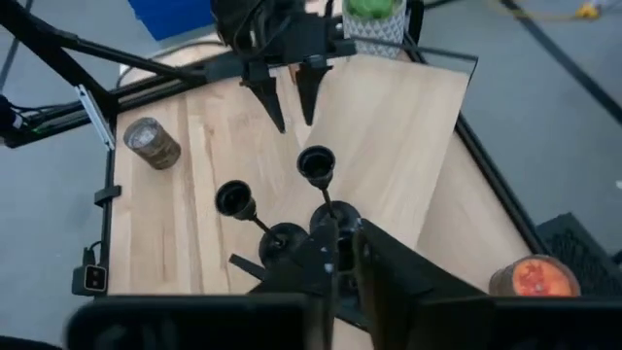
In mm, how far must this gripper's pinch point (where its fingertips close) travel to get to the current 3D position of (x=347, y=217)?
295

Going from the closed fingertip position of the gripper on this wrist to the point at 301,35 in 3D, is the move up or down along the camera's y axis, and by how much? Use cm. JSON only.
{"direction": "up", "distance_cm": 16.3}

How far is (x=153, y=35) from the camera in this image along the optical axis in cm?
242.7

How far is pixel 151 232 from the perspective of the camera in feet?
2.039

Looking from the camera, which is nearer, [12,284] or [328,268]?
[328,268]

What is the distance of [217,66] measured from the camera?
0.328 metres

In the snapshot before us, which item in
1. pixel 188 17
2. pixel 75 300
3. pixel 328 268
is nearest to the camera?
pixel 328 268

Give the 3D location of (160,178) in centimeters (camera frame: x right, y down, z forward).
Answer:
(-33.1, 0.3, 68.0)

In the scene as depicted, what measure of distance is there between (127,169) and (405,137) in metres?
0.612

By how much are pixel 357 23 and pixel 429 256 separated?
46.6 cm

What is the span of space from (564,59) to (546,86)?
22.7 cm

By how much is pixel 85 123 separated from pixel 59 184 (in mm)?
1476

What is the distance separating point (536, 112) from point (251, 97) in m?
1.554

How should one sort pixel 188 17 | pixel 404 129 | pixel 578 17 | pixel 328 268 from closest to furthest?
pixel 328 268 < pixel 404 129 < pixel 578 17 < pixel 188 17

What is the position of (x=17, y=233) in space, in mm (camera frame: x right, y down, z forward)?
(-1688, 326, 1773)

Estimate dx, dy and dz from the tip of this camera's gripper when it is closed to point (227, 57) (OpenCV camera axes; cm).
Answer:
(-10.3, -14.9, 23.2)

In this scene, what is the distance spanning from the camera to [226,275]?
0.556 m

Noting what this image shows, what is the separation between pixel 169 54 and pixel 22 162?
1.933 m

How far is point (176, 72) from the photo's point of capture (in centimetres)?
74.6

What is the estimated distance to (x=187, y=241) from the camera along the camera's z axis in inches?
23.59

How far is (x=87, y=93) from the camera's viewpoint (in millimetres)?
711

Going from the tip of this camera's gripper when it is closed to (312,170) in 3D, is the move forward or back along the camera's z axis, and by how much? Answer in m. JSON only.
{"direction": "forward", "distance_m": 0.161}

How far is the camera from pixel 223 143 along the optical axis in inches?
27.46

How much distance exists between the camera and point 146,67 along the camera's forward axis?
2.340 ft

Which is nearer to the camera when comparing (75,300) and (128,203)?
(128,203)

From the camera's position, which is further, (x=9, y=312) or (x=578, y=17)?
(x=578, y=17)

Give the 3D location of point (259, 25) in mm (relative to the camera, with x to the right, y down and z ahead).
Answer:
(-58, -163, 337)
